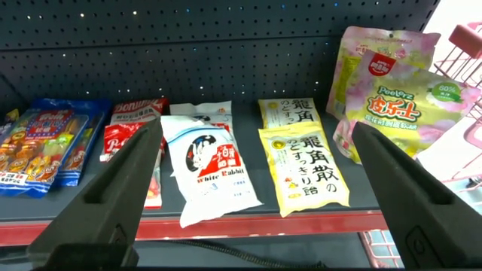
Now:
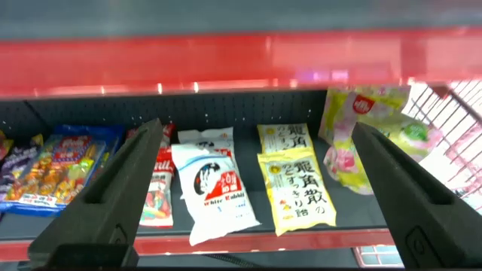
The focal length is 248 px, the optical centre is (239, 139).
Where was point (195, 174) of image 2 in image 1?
[187, 147]
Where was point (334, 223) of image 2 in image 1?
[347, 203]
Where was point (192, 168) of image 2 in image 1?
[184, 140]
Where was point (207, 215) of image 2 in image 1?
[200, 194]
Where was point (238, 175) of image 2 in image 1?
[237, 151]
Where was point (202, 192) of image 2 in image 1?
[195, 168]
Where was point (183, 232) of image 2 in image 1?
[173, 214]
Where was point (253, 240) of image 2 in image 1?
[253, 222]
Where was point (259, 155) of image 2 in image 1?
[260, 130]
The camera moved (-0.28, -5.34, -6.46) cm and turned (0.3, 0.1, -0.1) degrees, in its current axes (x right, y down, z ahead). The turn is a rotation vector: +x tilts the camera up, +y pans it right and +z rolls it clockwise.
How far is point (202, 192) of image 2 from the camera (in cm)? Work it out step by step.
In image 1: (195, 168)
Lens distortion: small
With the camera's turn undone = (195, 168) rotated by (-0.3, -0.1, 0.1) degrees = (194, 169)
Shift in y = 169 - 192 = -23 px
Pixels from centre = 169 - 139 = 30 px
Depth = (focal length × move down - pixels from centre × move ahead) / shift = (248 × (-5.34) - 30 × (-6.46)) / (-23) = (-1324.32 - (-193.8)) / (-23) = -1130.52 / (-23) = 49.2 cm
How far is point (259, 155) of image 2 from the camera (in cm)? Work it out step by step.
In image 1: (260, 130)
Lens distortion: small
With the camera's turn undone = (260, 130) rotated by (-0.3, -0.1, 0.1) degrees = (260, 131)
Shift in y = 131 - 155 = -24 px
Pixels from centre = 131 - 139 = -8 px
Depth = (focal length × move down - pixels from centre × move ahead) / shift = (248 × (-5.34) - (-8) × (-6.46)) / (-24) = (-1324.32 - 51.68) / (-24) = -1376 / (-24) = 57.3 cm
